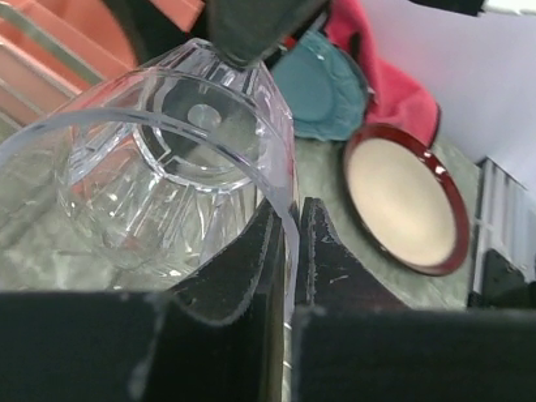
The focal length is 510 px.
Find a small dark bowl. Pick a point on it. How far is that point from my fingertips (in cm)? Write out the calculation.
Where the fingertips would meet: pixel (298, 207), depth: about 14.9 cm
Small dark bowl: pixel (374, 131), depth: about 64.7 cm
Forward = object depth - fingertip depth = 64.7 - 14.9 = 49.8 cm
Right of the fingertips: about 7.7 cm
Down from the fingertips: about -3.8 cm
Distance = sqrt(forward^2 + right^2 + down^2) = sqrt(49.8^2 + 7.7^2 + (-3.8)^2) = 50.5 cm
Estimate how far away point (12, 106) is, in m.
0.394
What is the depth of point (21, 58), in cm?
34.4
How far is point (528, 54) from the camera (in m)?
0.709
